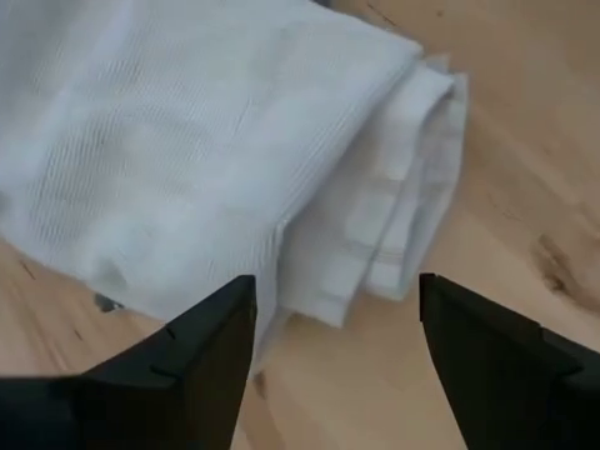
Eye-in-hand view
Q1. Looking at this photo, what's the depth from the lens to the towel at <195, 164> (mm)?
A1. 175 mm

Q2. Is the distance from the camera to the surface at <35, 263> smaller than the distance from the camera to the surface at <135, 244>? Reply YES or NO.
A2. NO

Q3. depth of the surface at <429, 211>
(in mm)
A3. 193 mm

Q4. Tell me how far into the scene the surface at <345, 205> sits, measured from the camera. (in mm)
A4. 169 mm

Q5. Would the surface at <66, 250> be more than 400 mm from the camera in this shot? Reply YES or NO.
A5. NO

